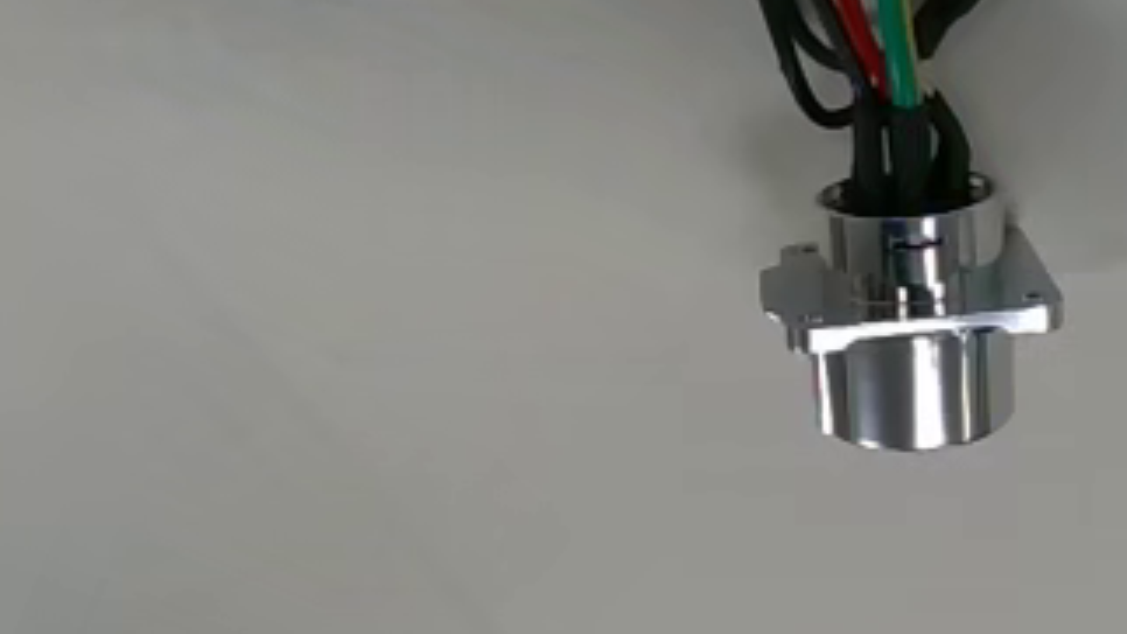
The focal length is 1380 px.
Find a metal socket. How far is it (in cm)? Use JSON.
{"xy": [911, 334], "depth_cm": 15.8}
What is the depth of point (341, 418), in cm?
24.6
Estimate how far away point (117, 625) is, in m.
0.333
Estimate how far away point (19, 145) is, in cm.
21.8
